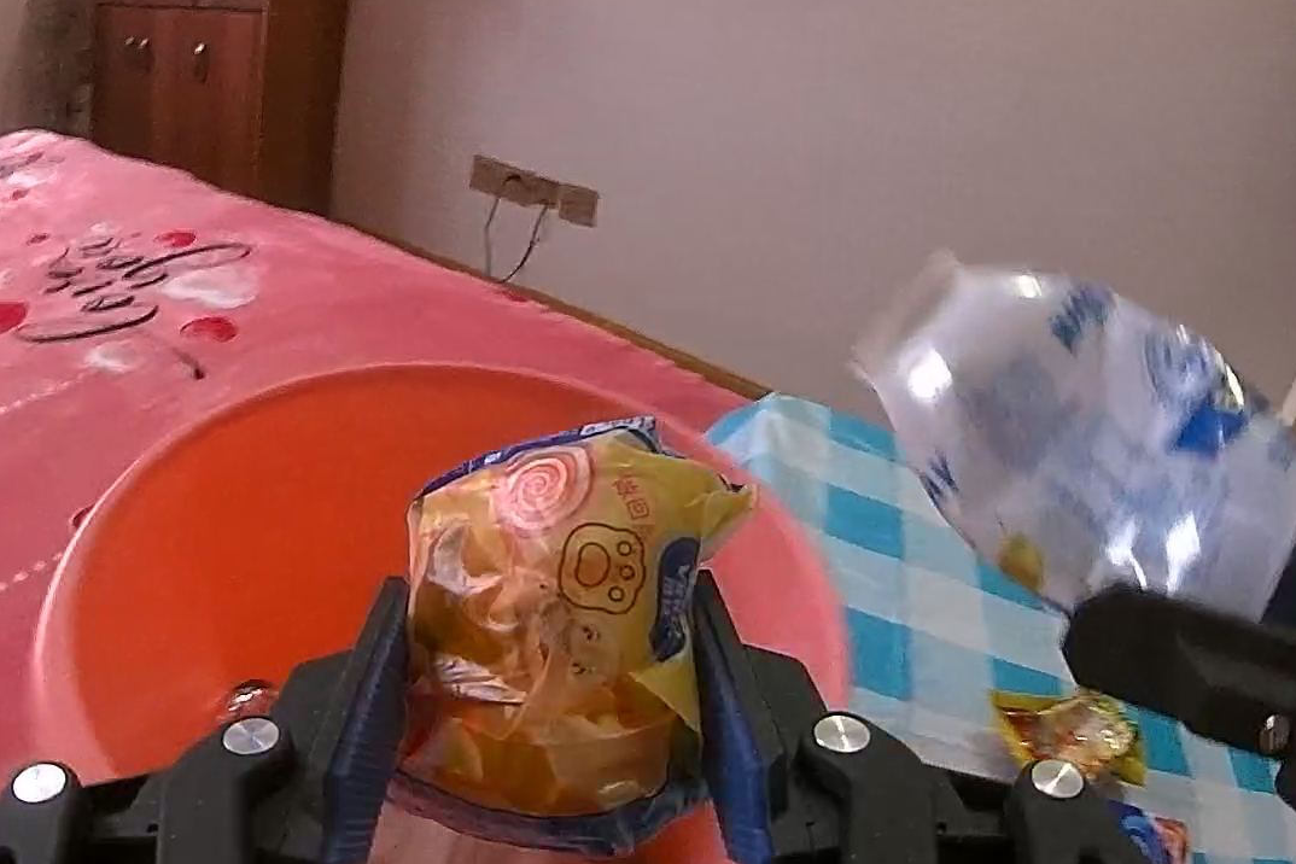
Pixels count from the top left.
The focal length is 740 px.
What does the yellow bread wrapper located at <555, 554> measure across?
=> 3.8 centimetres
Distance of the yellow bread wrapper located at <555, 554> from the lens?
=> 9.5 centimetres
